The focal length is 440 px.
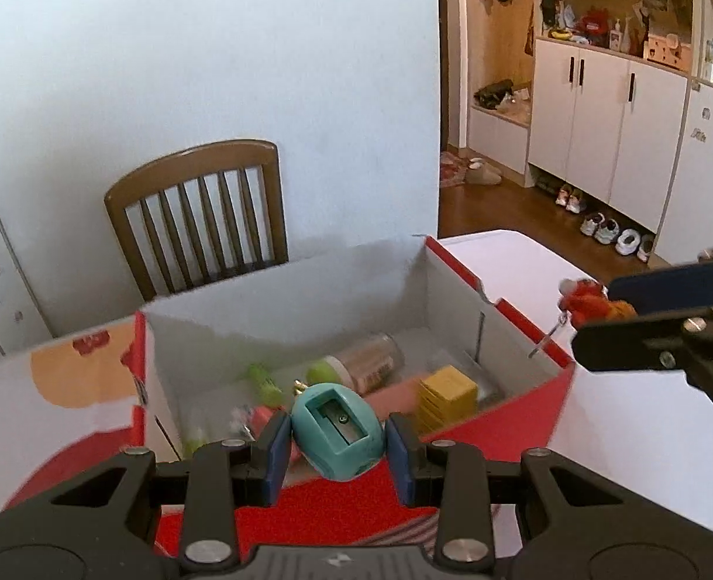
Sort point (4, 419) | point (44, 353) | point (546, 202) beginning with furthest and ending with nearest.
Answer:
point (546, 202) → point (44, 353) → point (4, 419)

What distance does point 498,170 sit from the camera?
2762 millimetres

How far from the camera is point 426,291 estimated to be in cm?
45.0

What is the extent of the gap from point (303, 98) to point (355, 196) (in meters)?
0.346

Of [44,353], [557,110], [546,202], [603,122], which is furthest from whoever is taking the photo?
[546,202]

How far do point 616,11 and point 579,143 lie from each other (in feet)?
2.799

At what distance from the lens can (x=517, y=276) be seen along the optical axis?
539mm

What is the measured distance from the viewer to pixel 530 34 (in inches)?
85.63

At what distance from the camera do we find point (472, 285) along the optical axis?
354 mm

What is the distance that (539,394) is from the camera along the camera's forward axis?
24.7cm

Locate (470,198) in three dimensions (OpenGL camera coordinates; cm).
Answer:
(67.6, 54.8, -250.8)

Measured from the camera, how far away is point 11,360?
0.435 metres

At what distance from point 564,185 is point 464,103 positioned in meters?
0.954

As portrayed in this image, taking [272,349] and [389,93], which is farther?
[389,93]

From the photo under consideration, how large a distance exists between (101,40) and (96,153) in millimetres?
289

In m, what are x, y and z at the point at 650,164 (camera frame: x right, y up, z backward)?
(1.393, 0.611, -1.675)

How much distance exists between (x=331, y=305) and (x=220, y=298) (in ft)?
0.348

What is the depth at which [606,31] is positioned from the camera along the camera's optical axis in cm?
184.8

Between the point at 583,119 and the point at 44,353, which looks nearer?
the point at 44,353

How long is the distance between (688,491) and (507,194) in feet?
8.131

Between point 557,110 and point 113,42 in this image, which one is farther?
point 557,110

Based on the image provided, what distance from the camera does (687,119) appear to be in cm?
139.4

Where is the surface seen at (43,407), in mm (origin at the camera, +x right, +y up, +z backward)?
(-345, -125, -382)
